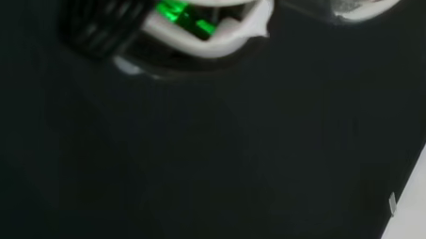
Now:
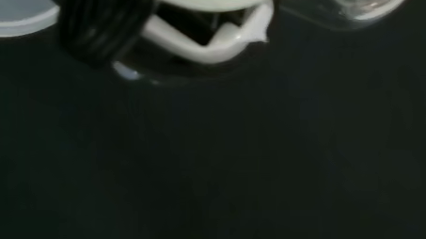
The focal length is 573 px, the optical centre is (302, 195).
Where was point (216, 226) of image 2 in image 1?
[146, 178]
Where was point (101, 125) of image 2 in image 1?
[46, 54]
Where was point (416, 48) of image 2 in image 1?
[364, 36]
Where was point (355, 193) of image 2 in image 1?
[283, 167]
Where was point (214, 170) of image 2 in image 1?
[154, 121]
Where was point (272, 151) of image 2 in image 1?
[213, 112]
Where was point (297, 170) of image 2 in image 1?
[234, 135]
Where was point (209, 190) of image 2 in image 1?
[145, 140]
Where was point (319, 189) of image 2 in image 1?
[251, 157]
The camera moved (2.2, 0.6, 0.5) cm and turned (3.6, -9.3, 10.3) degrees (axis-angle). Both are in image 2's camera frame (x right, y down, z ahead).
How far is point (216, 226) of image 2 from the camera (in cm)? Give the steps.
Match in image 1: (146, 178)
Lens distortion: small
Corrected for the turn = (146, 178) rotated by (-3.6, 9.3, -10.3) degrees = (245, 233)
Disparity in x = 245 − 216 = 29 px
Pixels from centre = 245 − 302 = -57 px
Depth = (focal length × move right − pixels from centre × move ahead) / disparity = (573 × 2.2 − (-57) × 0.5) / 29 = (1260.6 − (-28.5)) / 29 = 1289.1 / 29 = 44.5 cm
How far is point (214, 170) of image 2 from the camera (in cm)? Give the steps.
Match in image 1: (154, 121)
Lens distortion: small
Corrected for the turn = (154, 121) rotated by (-3.6, 9.3, -10.3) degrees = (243, 177)
Disparity in x = 243 − 214 = 29 px
Pixels from centre = 243 − 302 = -59 px
Depth = (focal length × move right − pixels from centre × move ahead) / disparity = (573 × 2.2 − (-59) × 0.5) / 29 = (1260.6 − (-29.5)) / 29 = 1290.1 / 29 = 44.5 cm
